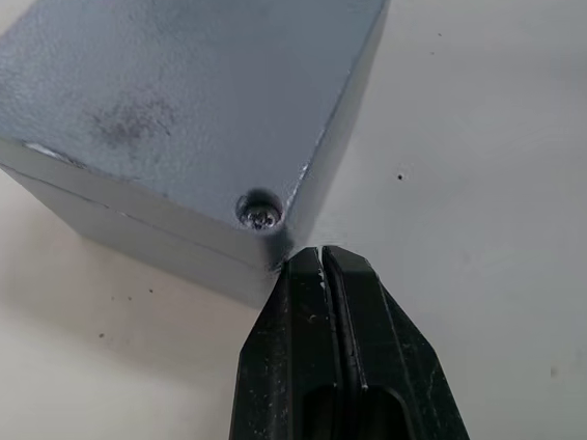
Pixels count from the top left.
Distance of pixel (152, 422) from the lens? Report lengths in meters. Close to 0.104 meters.
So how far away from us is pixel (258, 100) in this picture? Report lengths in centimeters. It's roughly 8.5 centimeters from the lens.
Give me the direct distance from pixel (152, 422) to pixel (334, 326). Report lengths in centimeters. 6.8 centimeters
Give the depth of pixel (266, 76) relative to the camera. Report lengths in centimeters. I'd say 8.8 centimeters.
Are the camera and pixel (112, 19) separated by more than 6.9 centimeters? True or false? True
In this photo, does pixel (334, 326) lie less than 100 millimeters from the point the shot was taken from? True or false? True
